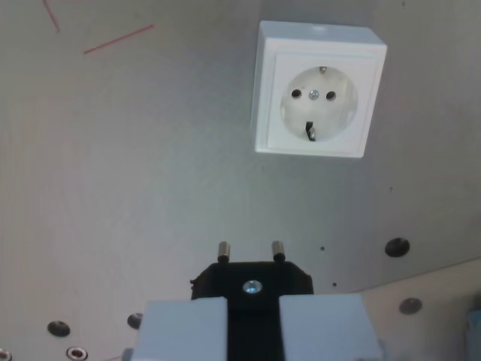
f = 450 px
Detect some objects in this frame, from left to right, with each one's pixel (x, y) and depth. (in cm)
1. metal screw: [313, 95], 25.0 cm
2. white power socket: [316, 86], 24.7 cm

